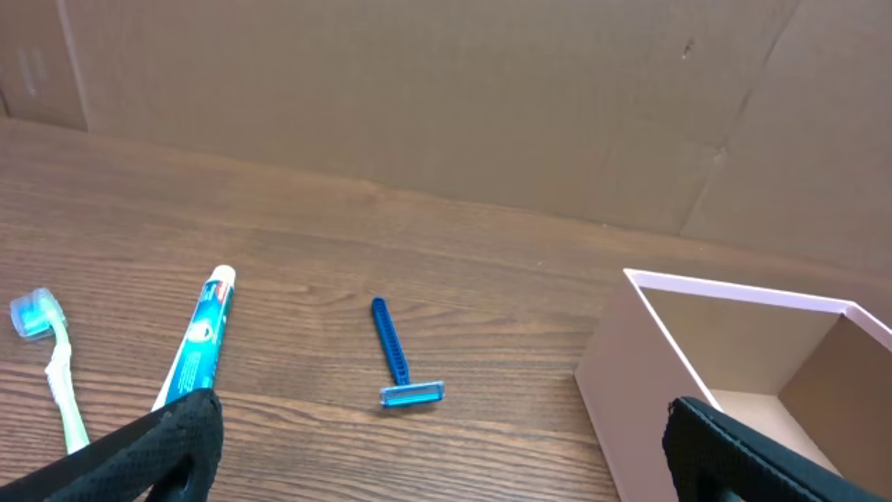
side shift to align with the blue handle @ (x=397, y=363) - 3.6 cm left
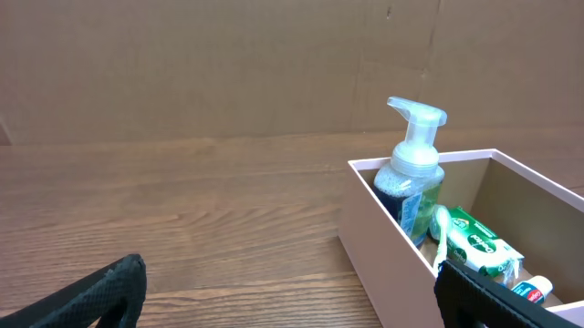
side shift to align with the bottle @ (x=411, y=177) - 11.0 cm right
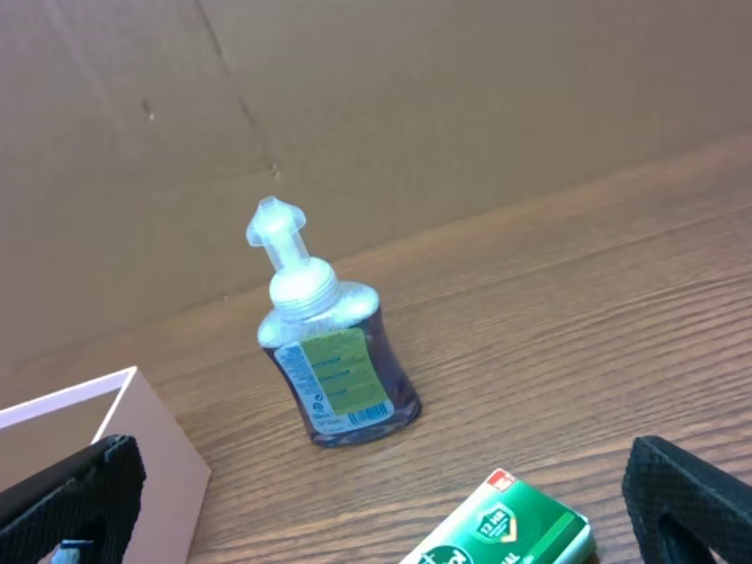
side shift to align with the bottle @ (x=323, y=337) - 3.3 cm left
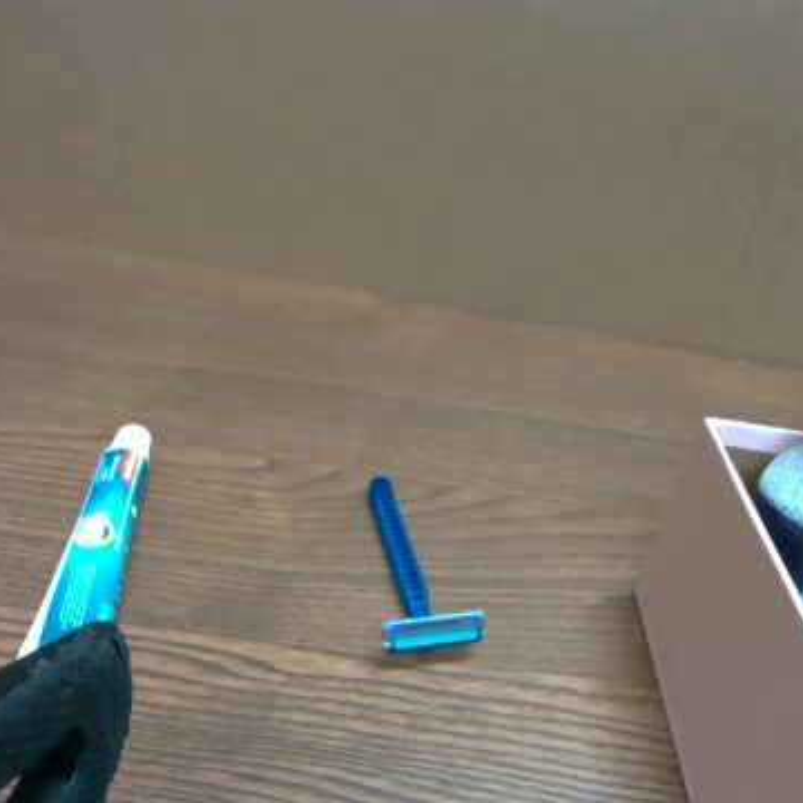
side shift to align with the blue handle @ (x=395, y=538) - 4.6 cm left
